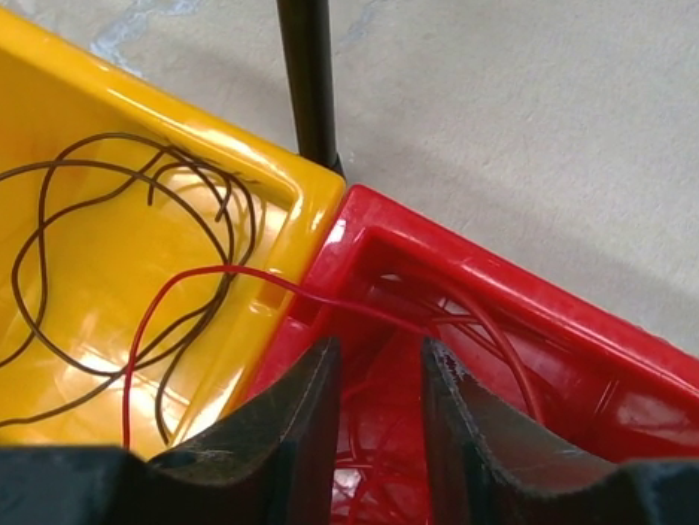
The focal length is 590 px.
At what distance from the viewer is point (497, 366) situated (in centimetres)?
21.7

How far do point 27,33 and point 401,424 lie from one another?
176mm

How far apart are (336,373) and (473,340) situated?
0.323 feet

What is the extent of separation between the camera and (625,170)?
22.0cm

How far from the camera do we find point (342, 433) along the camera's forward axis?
0.226 meters

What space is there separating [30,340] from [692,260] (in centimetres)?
25.8

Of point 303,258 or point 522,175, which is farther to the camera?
point 522,175

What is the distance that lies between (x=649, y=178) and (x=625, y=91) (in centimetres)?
3.5

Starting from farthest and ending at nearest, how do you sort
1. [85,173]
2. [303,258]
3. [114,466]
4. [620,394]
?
[85,173] > [620,394] > [303,258] > [114,466]

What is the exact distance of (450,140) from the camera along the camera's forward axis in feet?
0.748

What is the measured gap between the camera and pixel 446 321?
0.215m

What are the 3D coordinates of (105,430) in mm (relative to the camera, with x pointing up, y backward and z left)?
(-66, -234, 96)

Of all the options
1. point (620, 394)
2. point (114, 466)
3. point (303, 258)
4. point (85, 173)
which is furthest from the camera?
point (85, 173)

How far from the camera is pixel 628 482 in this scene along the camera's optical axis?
32mm

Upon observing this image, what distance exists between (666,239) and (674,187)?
0.80 inches

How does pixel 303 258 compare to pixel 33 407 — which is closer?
pixel 303 258

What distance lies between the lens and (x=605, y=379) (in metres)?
0.212

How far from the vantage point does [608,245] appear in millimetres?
219

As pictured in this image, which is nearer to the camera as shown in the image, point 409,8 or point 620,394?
point 620,394

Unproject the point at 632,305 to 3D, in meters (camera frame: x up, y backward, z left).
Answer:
(-0.016, -0.217, -0.108)

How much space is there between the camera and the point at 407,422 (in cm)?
22.6

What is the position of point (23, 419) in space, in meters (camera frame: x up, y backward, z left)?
(-0.062, -0.236, 0.129)

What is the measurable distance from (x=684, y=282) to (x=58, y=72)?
220 millimetres
